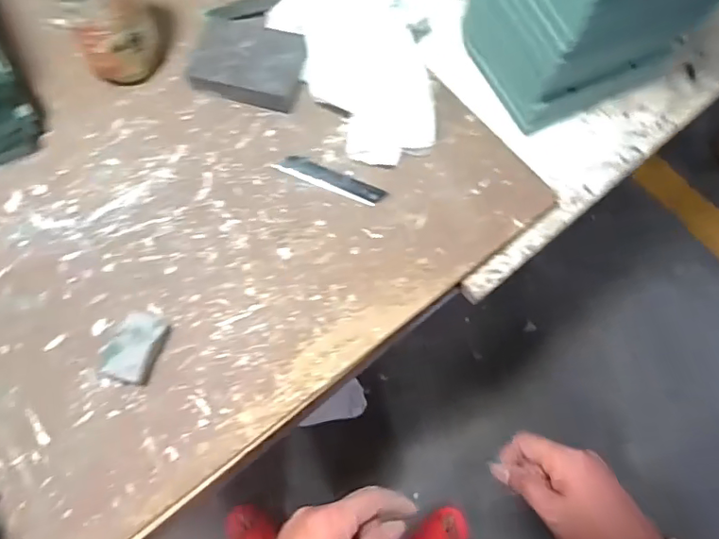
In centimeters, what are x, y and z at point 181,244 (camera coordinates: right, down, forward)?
(-15.7, -2.2, 46.0)

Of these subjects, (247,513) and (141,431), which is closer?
(141,431)

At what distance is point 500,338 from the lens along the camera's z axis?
4.521 ft

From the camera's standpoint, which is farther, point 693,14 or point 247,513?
point 247,513

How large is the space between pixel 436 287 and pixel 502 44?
0.791 feet

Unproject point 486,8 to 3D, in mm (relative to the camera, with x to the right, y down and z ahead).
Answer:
(119, -249, 514)

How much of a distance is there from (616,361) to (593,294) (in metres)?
0.163

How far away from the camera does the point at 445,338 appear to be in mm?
1371

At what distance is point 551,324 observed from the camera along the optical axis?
53.97 inches

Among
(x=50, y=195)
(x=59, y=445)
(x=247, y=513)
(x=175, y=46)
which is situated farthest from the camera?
(x=247, y=513)

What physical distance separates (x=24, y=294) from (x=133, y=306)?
97mm

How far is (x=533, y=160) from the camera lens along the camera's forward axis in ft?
1.759

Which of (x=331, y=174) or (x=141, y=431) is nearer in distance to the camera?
(x=141, y=431)

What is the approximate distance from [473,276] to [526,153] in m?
0.145

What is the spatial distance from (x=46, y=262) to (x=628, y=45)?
54.2cm

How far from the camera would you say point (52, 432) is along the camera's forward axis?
409 mm

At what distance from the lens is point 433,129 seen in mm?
500

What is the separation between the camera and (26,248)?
0.449 meters

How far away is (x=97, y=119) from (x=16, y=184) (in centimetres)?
9.6

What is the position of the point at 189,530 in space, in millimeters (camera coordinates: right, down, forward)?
(-377, 576, 1176)

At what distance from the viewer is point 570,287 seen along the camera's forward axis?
53.85 inches

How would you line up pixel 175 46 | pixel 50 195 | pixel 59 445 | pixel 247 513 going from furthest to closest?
1. pixel 247 513
2. pixel 175 46
3. pixel 50 195
4. pixel 59 445

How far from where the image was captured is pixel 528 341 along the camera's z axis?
1.380 metres
